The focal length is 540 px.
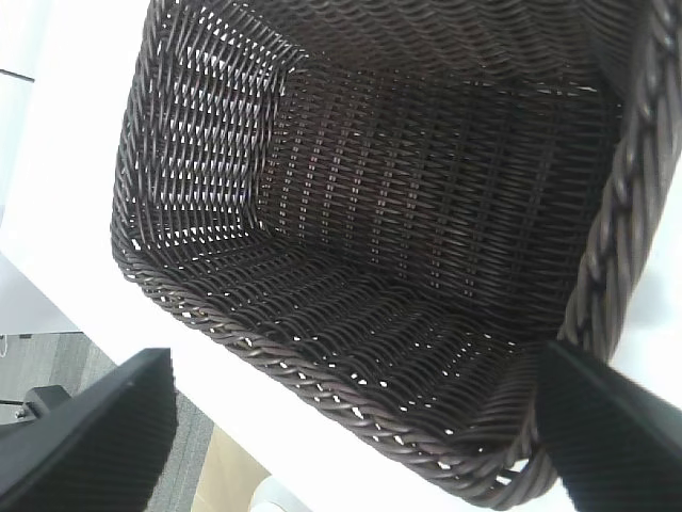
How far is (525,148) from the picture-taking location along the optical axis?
28.1 centimetres

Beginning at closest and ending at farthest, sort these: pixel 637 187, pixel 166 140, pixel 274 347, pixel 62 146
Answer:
pixel 637 187 < pixel 274 347 < pixel 166 140 < pixel 62 146

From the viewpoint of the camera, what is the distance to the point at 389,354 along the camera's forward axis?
0.246 metres

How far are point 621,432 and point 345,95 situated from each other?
296mm

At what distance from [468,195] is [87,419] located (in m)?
0.242

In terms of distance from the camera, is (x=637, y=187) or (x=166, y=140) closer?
(x=637, y=187)

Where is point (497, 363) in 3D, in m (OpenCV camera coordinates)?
(0.072, 0.056, 0.257)

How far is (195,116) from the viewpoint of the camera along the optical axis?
1.144ft

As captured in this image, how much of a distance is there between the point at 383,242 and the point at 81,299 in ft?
1.340

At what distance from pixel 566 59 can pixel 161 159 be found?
23.5cm

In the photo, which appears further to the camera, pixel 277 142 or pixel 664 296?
pixel 277 142

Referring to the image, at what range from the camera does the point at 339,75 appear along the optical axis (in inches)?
14.11

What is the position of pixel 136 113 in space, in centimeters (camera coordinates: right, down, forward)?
(-12.2, -7.8, 32.5)

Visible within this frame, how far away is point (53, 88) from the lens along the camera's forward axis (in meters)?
0.652

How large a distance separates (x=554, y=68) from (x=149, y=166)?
9.23 inches

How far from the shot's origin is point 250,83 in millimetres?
368

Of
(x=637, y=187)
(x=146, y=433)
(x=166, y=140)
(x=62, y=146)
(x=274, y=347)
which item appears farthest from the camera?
(x=62, y=146)

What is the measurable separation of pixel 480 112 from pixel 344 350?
150 mm

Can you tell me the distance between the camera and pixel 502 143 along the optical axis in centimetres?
28.9

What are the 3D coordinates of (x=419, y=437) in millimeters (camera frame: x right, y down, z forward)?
(27, 67, 191)

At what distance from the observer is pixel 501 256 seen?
0.283m

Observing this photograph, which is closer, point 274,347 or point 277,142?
point 274,347

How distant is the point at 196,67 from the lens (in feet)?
1.121
